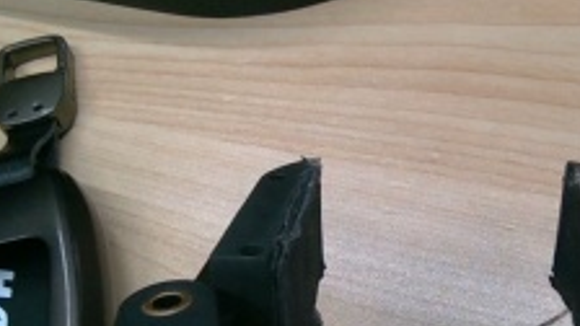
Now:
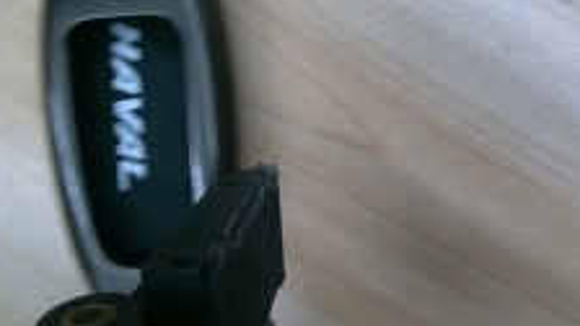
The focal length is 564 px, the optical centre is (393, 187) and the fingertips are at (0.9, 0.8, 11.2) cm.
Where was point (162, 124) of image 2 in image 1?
out of view
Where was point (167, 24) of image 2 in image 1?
[36, 244]
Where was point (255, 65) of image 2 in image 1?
[129, 275]
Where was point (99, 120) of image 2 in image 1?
out of view
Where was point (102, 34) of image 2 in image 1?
out of view
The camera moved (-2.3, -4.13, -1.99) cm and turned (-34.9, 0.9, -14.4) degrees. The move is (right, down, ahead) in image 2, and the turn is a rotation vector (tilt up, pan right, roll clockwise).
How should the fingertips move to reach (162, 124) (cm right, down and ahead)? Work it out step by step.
Same point in image 1: out of view, so can't triangulate
Depth ≈ 12.6 cm
Right of the camera = (x - centre x) * depth / focal length = (162 - 393) * 12.6 / 564 = -5.2 cm
Down from the camera = (y - centre y) * depth / focal length = (124 - 187) * 12.6 / 564 = -1.4 cm
Offset = (right, down, depth) - fingertips = (-5.2, -1.4, 12.6) - (0.9, 0.8, 11.2) = (-6.1, -2.2, 1.4) cm
Between the fingers? no
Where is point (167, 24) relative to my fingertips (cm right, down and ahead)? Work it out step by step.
Same point in image 1: (36, 244)
Lens distortion: small
Without the rotation = (36, 244) rotated by (34.9, -0.9, 14.4) degrees = (-4, -247)
Disparity in y = -247 - 24 = -271 px
Pixels from centre = -247 - 187 = -434 px
Depth = (focal length * move down - pixels from centre * move ahead) / disparity = (564 * (-4.13) - (-434) * (-1.99)) / (-271) = (-2329.32 - 863.66) / (-271) = -3192.98 / (-271) = 11.8 cm
Right of the camera = (x - centre x) * depth / focal length = (167 - 393) * 11.8 / 564 = -4.7 cm
Down from the camera = (y - centre y) * depth / focal length = (24 - 187) * 11.8 / 564 = -3.4 cm
Offset = (right, down, depth) - fingertips = (-4.7, -3.4, 11.8) - (0.9, 0.8, 11.2) = (-5.6, -4.2, 0.6) cm
Between the fingers? no
